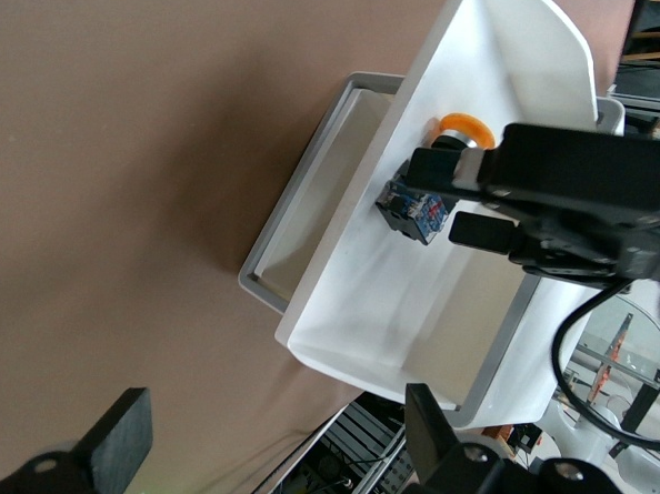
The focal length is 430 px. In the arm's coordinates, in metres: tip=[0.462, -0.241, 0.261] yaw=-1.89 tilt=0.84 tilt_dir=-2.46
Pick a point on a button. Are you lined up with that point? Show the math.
Button: at (469, 129)
Going straight down, the gripper lands at: (58, 195)
Offset right in the image ≈ 0.208 m
Offset up in the image ≈ 0.052 m
Image right, in the arm's axes = (cos(yaw), sin(yaw)) = (cos(-1.89), sin(-1.89)) = (-0.314, -0.949)
Image up, in the arm's axes = (-sin(yaw), cos(yaw)) = (0.949, -0.314)
Move = offset right × image right + offset up × image up = 0.208 × (-0.314, -0.949) + 0.052 × (0.949, -0.314) = (-0.016, -0.214) m
New position = tip + move = (0.462, -0.241) + (-0.016, -0.214) = (0.446, -0.455) m
Distance to move = √((-0.016)² + (-0.214)²) = 0.215 m
Lined up (within 0.02 m)? 0.215 ≥ 0.02, so no
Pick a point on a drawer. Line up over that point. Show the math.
Drawer: at (395, 328)
Going straight down, the gripper lands at: (58, 195)
Offset right in the image ≈ 0.176 m
Offset up in the image ≈ -0.118 m
Image right, in the arm's axes = (cos(yaw), sin(yaw)) = (cos(-1.89), sin(-1.89)) = (-0.314, -0.949)
Image up, in the arm's axes = (-sin(yaw), cos(yaw)) = (0.949, -0.314)
Move = offset right × image right + offset up × image up = 0.176 × (-0.314, -0.949) + (-0.118) × (0.949, -0.314) = (-0.167, -0.130) m
New position = tip + move = (0.462, -0.241) + (-0.167, -0.130) = (0.295, -0.371) m
Distance to move = √((-0.167)² + (-0.130)²) = 0.212 m
Lined up before the move (within 0.02 m)? 0.212 ≥ 0.02, so no
